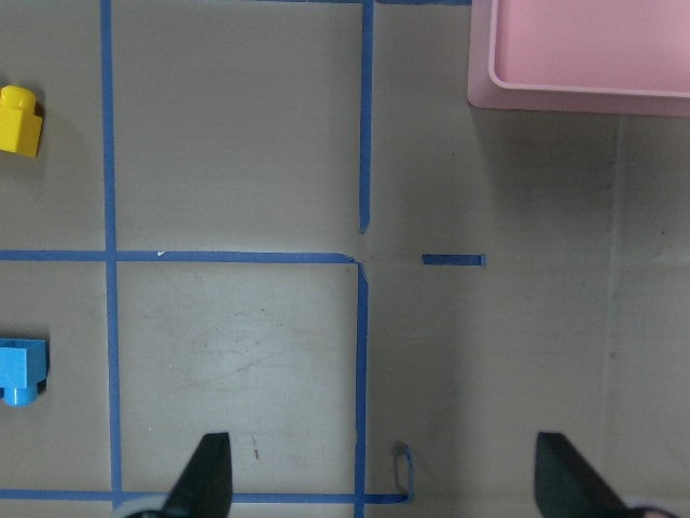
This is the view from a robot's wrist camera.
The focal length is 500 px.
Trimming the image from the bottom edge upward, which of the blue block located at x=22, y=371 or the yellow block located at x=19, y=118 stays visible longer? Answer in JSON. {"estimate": "the yellow block"}
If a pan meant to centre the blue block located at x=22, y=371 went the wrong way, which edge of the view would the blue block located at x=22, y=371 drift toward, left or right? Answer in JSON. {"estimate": "left"}
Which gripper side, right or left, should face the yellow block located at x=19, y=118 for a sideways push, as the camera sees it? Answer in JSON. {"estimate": "left"}
